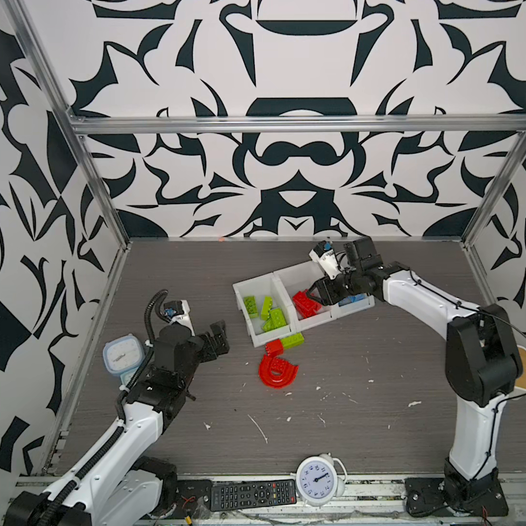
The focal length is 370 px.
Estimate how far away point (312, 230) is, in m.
1.263
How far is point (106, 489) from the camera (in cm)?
46.9
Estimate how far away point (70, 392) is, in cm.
95.0
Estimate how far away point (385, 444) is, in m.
0.838
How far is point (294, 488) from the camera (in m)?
0.761
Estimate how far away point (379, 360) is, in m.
0.955
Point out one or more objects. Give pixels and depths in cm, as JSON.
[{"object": "lone green lego brick", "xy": [250, 301], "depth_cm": 104.4}, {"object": "black remote control", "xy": [224, 495], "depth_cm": 74.2}, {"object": "white analog clock", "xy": [320, 479], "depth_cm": 75.7}]
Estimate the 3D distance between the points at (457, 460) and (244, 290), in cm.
62.3
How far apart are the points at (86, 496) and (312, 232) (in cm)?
99.7
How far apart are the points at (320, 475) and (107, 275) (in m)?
0.892
